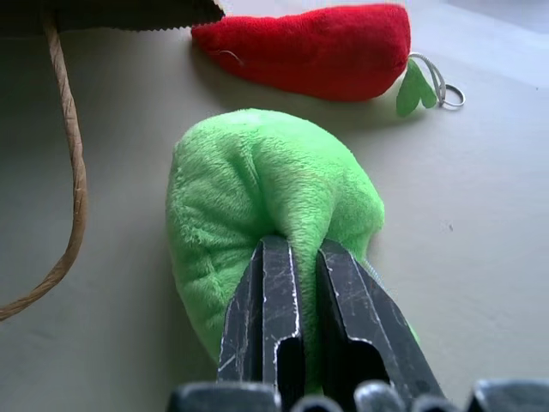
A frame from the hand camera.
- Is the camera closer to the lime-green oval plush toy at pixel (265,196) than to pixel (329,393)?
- No
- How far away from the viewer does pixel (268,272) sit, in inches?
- That's 2.8 inches.
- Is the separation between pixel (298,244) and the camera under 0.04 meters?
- No
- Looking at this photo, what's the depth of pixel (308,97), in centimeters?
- The depth is 18.5 centimeters.
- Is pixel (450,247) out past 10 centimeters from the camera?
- Yes
